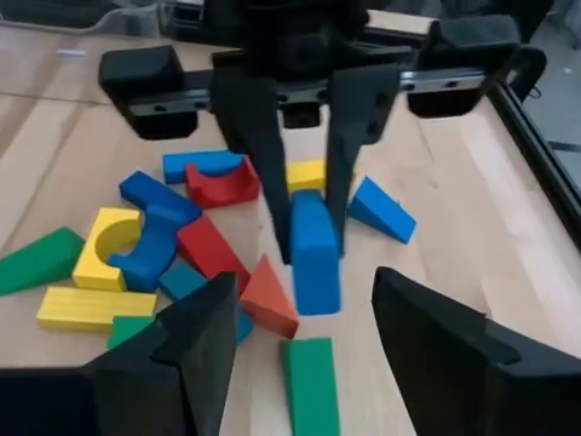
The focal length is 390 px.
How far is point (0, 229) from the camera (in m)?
0.300
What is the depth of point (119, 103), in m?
0.184
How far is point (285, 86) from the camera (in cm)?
18.5
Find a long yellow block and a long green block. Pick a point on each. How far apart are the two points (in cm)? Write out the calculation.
Long yellow block: pixel (76, 309), depth ≈ 25.2 cm
Long green block: pixel (39, 265), depth ≈ 26.9 cm
Difference in the image plane ≈ 4.3 cm
Depth difference = 26.9 − 25.2 = 1.7 cm
Straight-line distance = √(difference in the image plane² + depth difference²) = √(4.3² + 1.7²) = 4.6 cm
